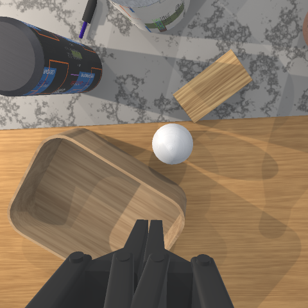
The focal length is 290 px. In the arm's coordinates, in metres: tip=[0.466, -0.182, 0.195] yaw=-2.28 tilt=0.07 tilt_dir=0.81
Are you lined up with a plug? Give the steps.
Plug: at (88, 15)
Where the gripper would land: (176, 154)
Gap right in the image ~ -0.099 m
Gap up in the image ~ 0.139 m
Image right, in the arm's axes = (cos(yaw), sin(yaw)) = (cos(-2.28), sin(-2.28)) = (-0.651, -0.759)
Image up, in the arm's axes = (-sin(yaw), cos(yaw)) = (0.759, -0.651)
Move = gap right * image right + gap up * image up = -0.099 * (-0.651, -0.759) + 0.139 * (0.759, -0.651) = (0.170, -0.015) m
Goal = tip + move = (0.466, -0.182) + (0.170, -0.015) = (0.636, -0.197) m
Length of the move = sqrt(0.170**2 + (-0.015)**2) = 0.171 m
Lined up (within 0.02 m)? 0.171 >= 0.02, so no
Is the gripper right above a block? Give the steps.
Block: at (212, 86)
Where the gripper would land: (176, 154)
Gap right in the image ~ 0.034 m
Gap up in the image ~ 0.069 m
Image right, in the arm's axes = (cos(yaw), sin(yaw)) = (cos(-2.28), sin(-2.28)) = (-0.651, -0.759)
Image up, in the arm's axes = (-sin(yaw), cos(yaw)) = (0.759, -0.651)
Move = gap right * image right + gap up * image up = 0.034 * (-0.651, -0.759) + 0.069 * (0.759, -0.651) = (0.030, -0.071) m
Goal = tip + move = (0.466, -0.182) + (0.030, -0.071) = (0.496, -0.253) m
Length of the move = sqrt(0.030**2 + (-0.071)**2) = 0.077 m
Lined up (within 0.02 m)? 0.077 >= 0.02, so no
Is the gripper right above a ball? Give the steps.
Ball: at (173, 143)
Where the gripper would land: (176, 154)
Gap right in the image ~ -0.004 m
Gap up in the image ~ 0.011 m
Image right, in the arm's axes = (cos(yaw), sin(yaw)) = (cos(-2.28), sin(-2.28)) = (-0.651, -0.759)
Image up, in the arm's axes = (-sin(yaw), cos(yaw)) = (0.759, -0.651)
Move = gap right * image right + gap up * image up = -0.004 * (-0.651, -0.759) + 0.011 * (0.759, -0.651) = (0.011, -0.004) m
Goal = tip + move = (0.466, -0.182) + (0.011, -0.004) = (0.477, -0.186) m
Length of the move = sqrt(0.011**2 + (-0.004)**2) = 0.012 m
Lined up (within 0.02 m)? 0.012 < 0.02, so yes
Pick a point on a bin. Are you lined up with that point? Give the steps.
Bin: at (91, 196)
Where the gripper would land: (176, 154)
Gap right in the image ~ -0.107 m
Gap up in the image ~ -0.068 m
Image right, in the arm's axes = (cos(yaw), sin(yaw)) = (cos(-2.28), sin(-2.28)) = (-0.651, -0.759)
Image up, in the arm's axes = (-sin(yaw), cos(yaw)) = (0.759, -0.651)
Move = gap right * image right + gap up * image up = -0.107 * (-0.651, -0.759) + (-0.068) * (0.759, -0.651) = (0.018, 0.125) m
Goal = tip + move = (0.466, -0.182) + (0.018, 0.125) = (0.484, -0.057) m
Length of the move = sqrt(0.018**2 + 0.125**2) = 0.126 m
Lined up (within 0.02 m)? 0.126 >= 0.02, so no
